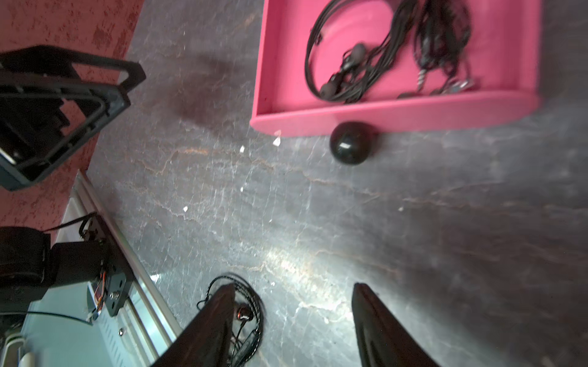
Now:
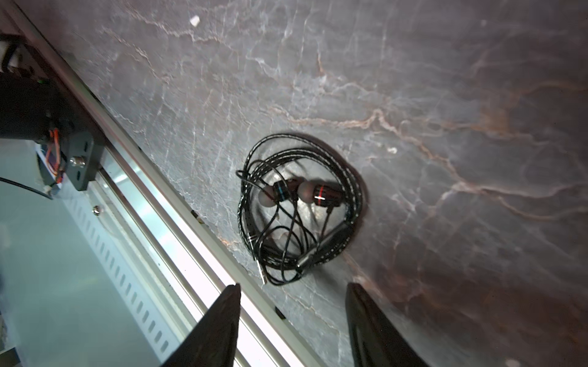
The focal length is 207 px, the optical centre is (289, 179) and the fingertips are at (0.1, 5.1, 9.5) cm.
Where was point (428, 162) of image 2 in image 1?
[288, 291]
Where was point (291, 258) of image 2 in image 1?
[231, 360]
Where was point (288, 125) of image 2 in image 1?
[227, 269]
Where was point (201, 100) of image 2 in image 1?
[187, 252]
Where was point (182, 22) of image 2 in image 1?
[179, 209]
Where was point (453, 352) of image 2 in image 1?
out of view
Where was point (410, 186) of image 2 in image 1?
[282, 305]
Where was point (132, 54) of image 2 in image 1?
[154, 224]
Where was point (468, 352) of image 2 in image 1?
out of view
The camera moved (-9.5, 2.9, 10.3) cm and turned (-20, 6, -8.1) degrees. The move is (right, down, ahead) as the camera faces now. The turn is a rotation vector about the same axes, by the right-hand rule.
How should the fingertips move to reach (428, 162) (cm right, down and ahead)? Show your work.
In image 1: (288, 291)
Lens distortion: small
Corrected for the turn = (288, 291) rotated by (20, -6, 8.1) degrees = (258, 208)
Parallax in x = 258 - 428 = -170 px
Pixels from centre = 258 - 289 = -31 px
Depth = (focal length * move right - pixels from centre * move ahead) / parallax = (207 * (-9.5) - (-31) * 10.3) / (-170) = (-1966.5 - (-319.3)) / (-170) = -1647.2 / (-170) = 9.7 cm
Right of the camera = (x - centre x) * depth / focal length = (428 - 289) * 9.7 / 207 = 6.5 cm
Down from the camera = (y - centre y) * depth / focal length = (162 - 179) * 9.7 / 207 = -0.8 cm
Offset = (right, down, depth) - fingertips = (6.5, -0.8, 9.7) - (0.1, 5.1, 9.5) = (6.4, -5.9, 0.2) cm
Between the fingers? no
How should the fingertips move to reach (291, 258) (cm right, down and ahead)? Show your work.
In image 1: (231, 360)
Lens distortion: small
Corrected for the turn = (231, 360) rotated by (20, -6, 8.1) degrees = (204, 254)
Parallax in x = 204 - 291 = -87 px
Pixels from centre = 204 - 289 = -85 px
Depth = (focal length * move right - pixels from centre * move ahead) / parallax = (207 * (-9.5) - (-85) * 10.3) / (-87) = (-1966.5 - (-875.5)) / (-87) = -1091 / (-87) = 12.5 cm
Right of the camera ≈ 0.1 cm
Down from the camera ≈ 4.5 cm
Offset = (right, down, depth) - fingertips = (0.1, 4.5, 12.5) - (0.1, 5.1, 9.5) = (0.0, -0.6, 3.0) cm
Between the fingers? no
